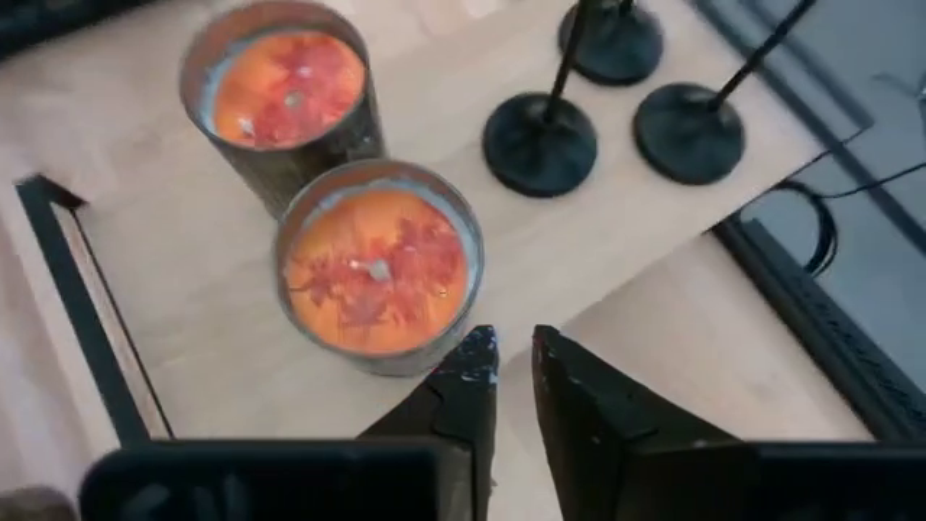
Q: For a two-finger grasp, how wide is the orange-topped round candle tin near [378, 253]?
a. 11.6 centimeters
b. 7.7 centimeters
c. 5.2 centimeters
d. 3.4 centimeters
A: b
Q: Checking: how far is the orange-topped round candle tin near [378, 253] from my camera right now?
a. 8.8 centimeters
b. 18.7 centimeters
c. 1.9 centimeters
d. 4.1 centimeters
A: b
